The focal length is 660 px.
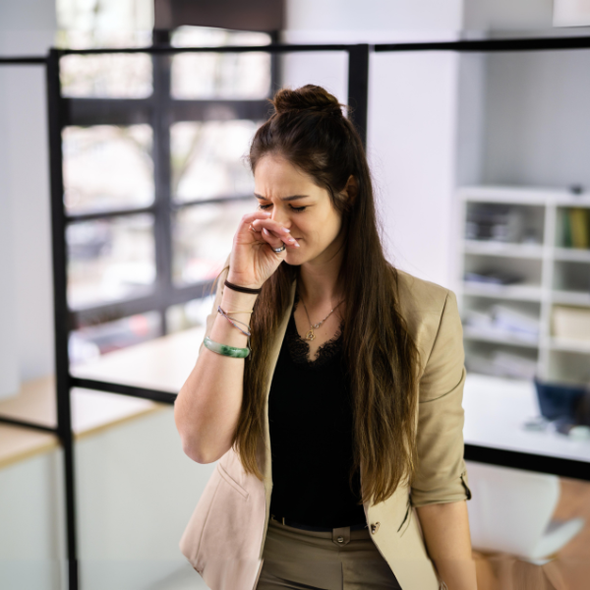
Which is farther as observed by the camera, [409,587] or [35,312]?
[35,312]

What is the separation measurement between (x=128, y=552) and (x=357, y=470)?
5.14 feet

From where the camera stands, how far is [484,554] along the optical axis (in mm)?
1718

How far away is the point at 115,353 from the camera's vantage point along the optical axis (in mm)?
3170

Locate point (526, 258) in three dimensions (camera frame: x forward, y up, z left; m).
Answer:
(5.31, 0.30, -1.86)

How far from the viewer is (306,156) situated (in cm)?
103

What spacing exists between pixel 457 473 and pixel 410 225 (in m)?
3.45

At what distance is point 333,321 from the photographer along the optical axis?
1.15 m

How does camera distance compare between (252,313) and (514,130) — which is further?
(514,130)

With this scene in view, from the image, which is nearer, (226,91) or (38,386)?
(38,386)

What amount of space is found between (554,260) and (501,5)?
200 centimetres

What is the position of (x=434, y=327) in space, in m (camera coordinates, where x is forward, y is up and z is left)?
(1.09, -0.05, -0.23)

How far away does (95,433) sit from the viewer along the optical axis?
7.54 feet

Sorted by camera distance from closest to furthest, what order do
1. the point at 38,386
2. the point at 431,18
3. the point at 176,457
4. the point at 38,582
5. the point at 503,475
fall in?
1. the point at 38,582
2. the point at 503,475
3. the point at 176,457
4. the point at 38,386
5. the point at 431,18

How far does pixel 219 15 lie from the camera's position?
11.4 ft

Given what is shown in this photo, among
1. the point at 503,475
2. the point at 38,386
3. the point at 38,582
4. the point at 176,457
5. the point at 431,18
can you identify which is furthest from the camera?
the point at 431,18

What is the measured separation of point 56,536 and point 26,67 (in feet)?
6.13

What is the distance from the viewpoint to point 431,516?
44.5 inches

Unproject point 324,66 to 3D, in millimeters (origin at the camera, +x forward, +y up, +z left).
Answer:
(3793, 1315, -167)

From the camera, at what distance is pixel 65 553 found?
7.49ft

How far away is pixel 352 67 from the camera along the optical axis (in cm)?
151

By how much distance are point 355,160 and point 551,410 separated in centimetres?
221

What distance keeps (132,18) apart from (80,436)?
6.57 feet
